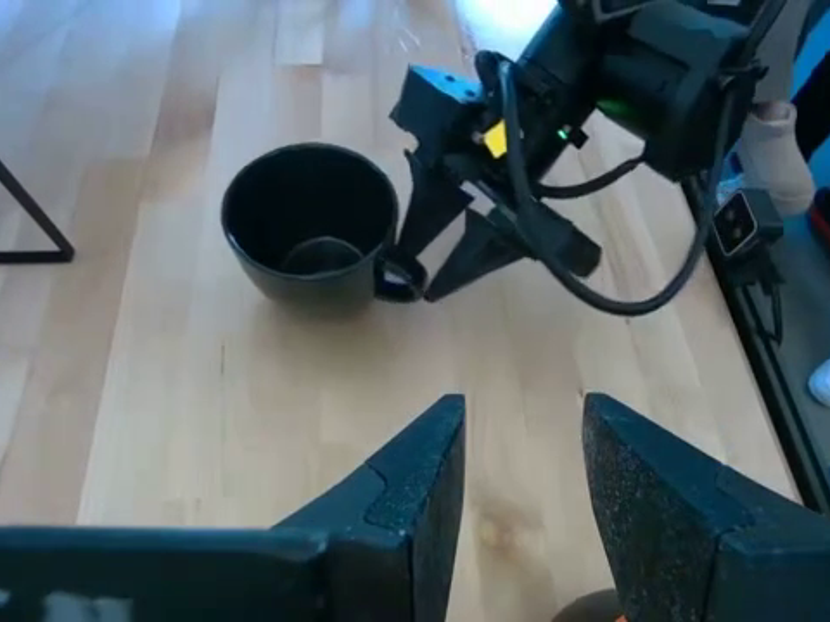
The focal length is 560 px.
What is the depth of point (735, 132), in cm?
30.4
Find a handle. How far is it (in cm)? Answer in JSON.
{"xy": [398, 265], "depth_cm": 38.2}
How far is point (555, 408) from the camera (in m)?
0.40
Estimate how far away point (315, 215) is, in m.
0.42
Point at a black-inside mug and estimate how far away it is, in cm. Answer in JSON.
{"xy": [310, 199], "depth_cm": 41.2}
